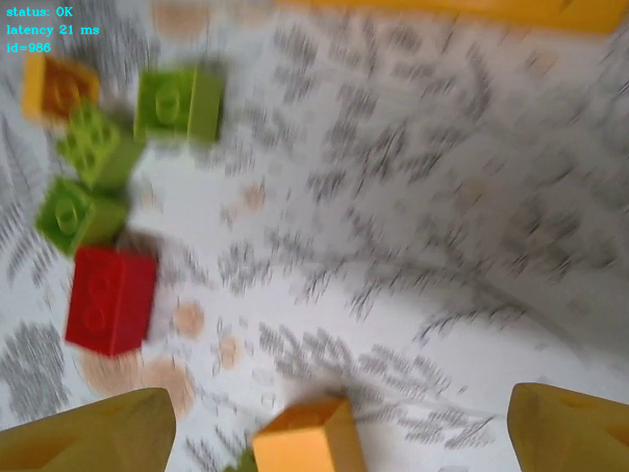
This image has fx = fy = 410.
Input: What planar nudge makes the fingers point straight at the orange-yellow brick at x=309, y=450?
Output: Left by 0.4 inches / down by 2.3 inches
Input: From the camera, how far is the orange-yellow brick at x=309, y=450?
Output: 5.9 inches
